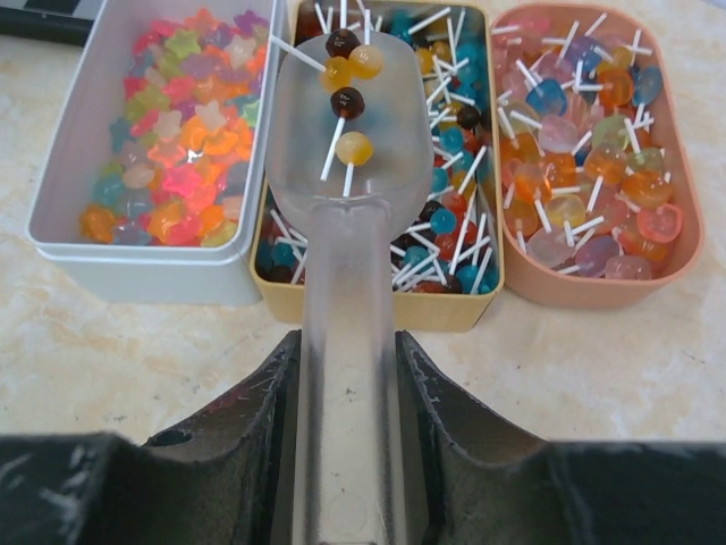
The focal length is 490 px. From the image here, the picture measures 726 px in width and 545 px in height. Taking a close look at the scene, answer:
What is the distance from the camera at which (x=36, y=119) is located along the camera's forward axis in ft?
1.042

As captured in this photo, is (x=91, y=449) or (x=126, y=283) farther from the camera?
(x=126, y=283)

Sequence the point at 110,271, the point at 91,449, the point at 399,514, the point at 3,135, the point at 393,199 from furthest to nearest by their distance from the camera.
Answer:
the point at 3,135, the point at 110,271, the point at 393,199, the point at 399,514, the point at 91,449

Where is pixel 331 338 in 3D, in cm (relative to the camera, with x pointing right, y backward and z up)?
(-0.8, -12.6, -1.7)

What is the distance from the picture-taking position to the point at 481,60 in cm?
28.8

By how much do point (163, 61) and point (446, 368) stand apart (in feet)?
0.820

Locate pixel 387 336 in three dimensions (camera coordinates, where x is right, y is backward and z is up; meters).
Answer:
(0.006, -0.127, -0.017)

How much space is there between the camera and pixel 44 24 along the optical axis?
12.81 inches

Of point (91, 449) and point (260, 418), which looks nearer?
point (91, 449)

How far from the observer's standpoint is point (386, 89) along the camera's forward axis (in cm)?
19.3

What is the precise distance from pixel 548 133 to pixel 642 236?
0.074 metres

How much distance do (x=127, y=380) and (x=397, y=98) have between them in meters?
0.190

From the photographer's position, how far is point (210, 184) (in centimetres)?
27.9

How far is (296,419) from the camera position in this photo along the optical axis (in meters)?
0.101

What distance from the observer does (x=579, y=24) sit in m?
0.300

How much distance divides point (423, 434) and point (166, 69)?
30.2 cm

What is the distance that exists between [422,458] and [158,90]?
297mm

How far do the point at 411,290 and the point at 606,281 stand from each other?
91 mm

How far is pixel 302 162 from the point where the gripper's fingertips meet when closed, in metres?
0.065

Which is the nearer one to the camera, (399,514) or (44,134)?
(399,514)

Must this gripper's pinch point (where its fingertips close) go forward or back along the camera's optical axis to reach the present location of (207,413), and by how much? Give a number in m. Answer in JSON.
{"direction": "back", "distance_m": 0.062}

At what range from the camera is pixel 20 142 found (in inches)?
12.21

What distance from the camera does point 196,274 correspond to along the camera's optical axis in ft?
0.751

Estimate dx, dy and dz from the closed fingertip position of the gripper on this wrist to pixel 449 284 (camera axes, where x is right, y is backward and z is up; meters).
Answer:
(0.046, -0.098, 0.015)

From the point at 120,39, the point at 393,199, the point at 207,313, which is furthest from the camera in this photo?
the point at 120,39

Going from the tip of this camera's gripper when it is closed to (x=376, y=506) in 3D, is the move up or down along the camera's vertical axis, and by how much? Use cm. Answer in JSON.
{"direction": "down", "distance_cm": 2.8}

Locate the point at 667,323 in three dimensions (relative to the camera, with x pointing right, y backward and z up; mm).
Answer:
(165, -262, -27)
